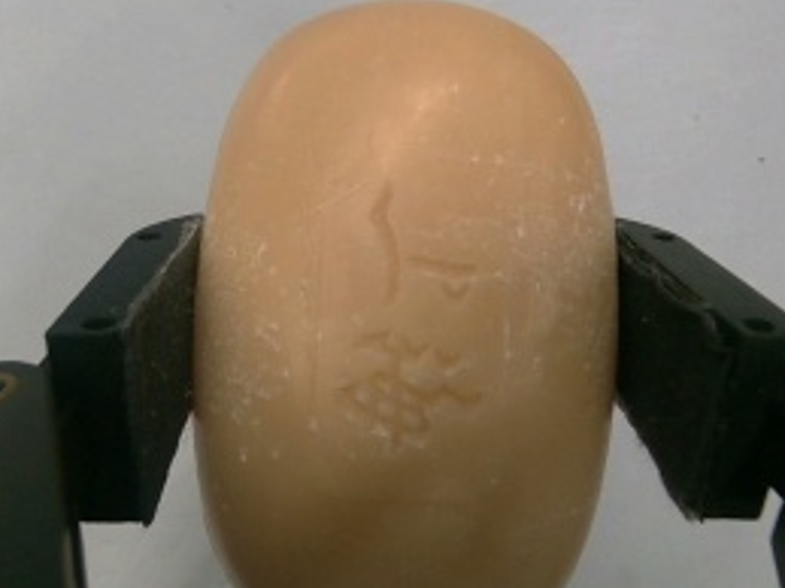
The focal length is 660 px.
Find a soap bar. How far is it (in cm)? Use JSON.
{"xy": [404, 350], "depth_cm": 8.0}
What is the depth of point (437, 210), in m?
0.082
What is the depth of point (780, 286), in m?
0.163
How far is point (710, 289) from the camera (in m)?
0.082
